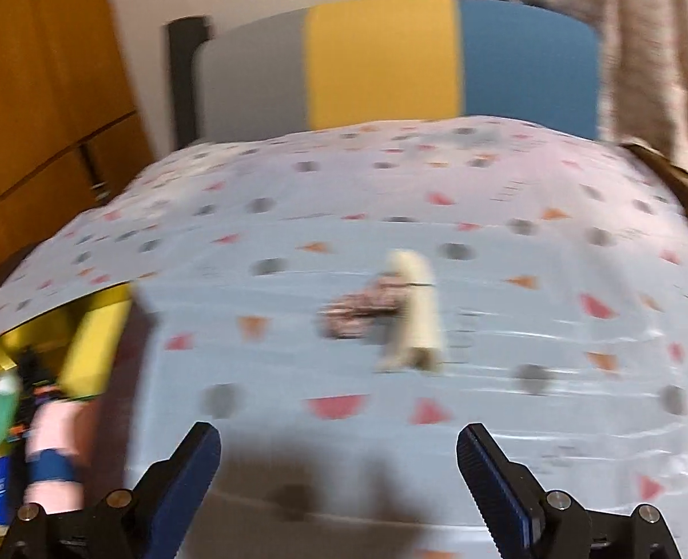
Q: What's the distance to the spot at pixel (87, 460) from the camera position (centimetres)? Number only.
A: 15.3
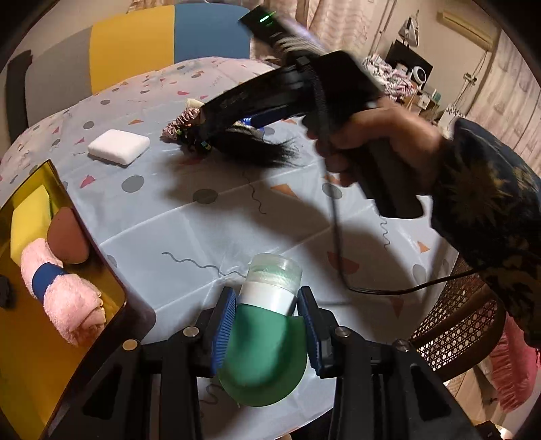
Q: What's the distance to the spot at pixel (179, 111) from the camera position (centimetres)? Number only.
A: 34.1
